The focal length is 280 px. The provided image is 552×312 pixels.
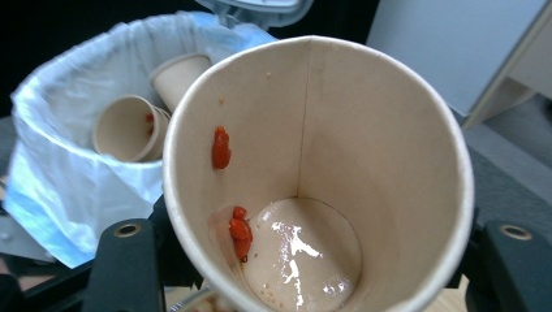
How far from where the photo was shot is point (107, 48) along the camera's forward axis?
28.1cm

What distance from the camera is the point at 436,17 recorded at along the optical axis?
1.33 meters

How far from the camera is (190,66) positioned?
30.2 cm

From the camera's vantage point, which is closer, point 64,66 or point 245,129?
point 245,129

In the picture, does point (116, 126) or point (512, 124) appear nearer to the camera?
point (116, 126)

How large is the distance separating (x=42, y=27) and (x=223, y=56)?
121.1 cm

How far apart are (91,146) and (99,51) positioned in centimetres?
9.9

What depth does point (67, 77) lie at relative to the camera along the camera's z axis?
253 mm

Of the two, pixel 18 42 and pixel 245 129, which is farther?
pixel 18 42

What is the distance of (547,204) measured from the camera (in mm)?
1159

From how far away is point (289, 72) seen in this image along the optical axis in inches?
4.42

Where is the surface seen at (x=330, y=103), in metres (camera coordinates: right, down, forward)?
(0.024, -0.023, 0.125)

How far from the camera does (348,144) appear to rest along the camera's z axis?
136 millimetres

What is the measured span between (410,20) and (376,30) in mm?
233

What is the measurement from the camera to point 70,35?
114.6cm

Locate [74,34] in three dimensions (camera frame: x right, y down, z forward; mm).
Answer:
(-822, -498, 1151)

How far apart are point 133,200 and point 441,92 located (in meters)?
1.65
